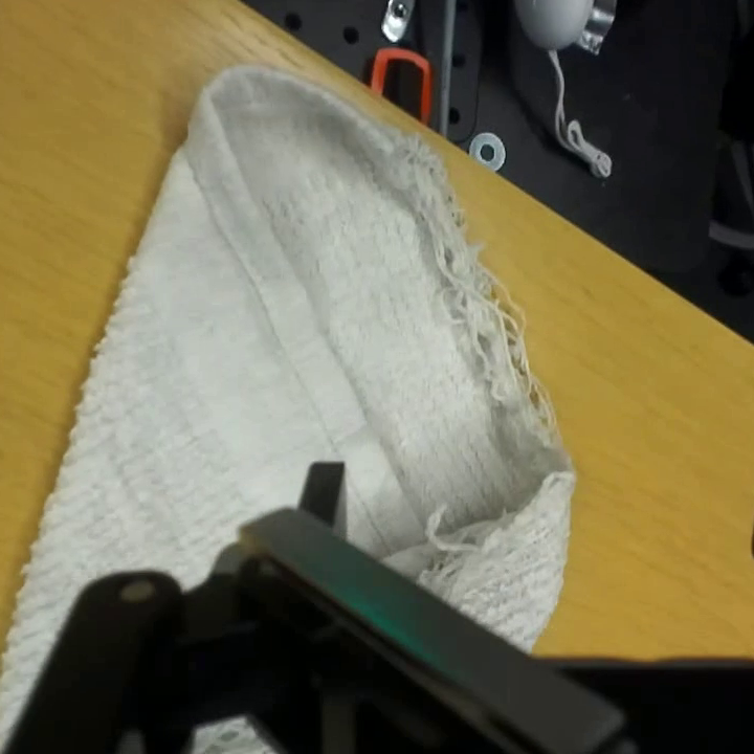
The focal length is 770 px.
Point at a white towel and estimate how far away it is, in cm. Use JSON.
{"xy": [280, 356], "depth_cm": 23.3}
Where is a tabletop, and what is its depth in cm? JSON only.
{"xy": [679, 544], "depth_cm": 29.4}
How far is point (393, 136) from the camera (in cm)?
23.3
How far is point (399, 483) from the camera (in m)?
0.248
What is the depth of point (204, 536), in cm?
23.0
